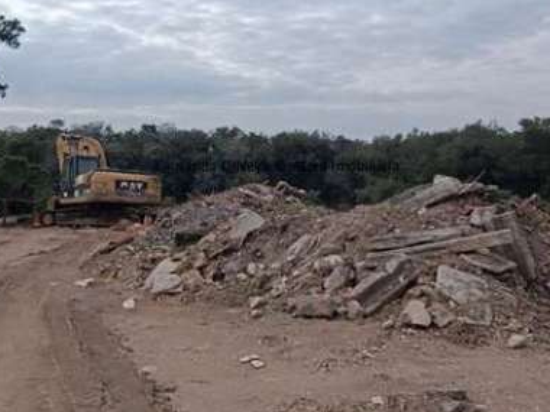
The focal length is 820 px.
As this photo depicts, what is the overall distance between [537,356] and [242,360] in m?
2.53

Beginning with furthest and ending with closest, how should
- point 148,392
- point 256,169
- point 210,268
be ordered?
1. point 256,169
2. point 210,268
3. point 148,392

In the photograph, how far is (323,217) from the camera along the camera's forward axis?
11613mm

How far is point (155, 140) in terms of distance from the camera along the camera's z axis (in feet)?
133

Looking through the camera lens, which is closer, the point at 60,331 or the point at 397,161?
the point at 60,331

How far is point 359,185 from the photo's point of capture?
3730cm

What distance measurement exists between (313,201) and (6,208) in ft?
40.2

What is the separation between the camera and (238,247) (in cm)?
1130

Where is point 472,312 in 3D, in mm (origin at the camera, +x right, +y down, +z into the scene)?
(1918, 1039, 7946)

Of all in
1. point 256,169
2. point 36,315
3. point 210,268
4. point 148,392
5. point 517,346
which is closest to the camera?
point 148,392

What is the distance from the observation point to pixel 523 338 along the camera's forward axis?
7.34 m

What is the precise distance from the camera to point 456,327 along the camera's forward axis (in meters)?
7.63

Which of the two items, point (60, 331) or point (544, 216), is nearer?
point (60, 331)

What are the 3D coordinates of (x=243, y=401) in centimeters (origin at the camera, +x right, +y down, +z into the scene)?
(-22, 136, 571)

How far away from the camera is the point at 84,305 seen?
9.87 meters

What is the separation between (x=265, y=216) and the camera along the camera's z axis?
12.6 metres

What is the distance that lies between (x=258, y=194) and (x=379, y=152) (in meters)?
28.1

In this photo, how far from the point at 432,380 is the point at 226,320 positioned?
125 inches

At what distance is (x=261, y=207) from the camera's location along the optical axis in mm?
13622

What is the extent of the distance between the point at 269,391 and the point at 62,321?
3583 mm

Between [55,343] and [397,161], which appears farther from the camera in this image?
[397,161]

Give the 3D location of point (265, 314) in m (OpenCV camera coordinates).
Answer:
(-0.10, 1.17, 8.82)

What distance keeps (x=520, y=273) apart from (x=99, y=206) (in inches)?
617
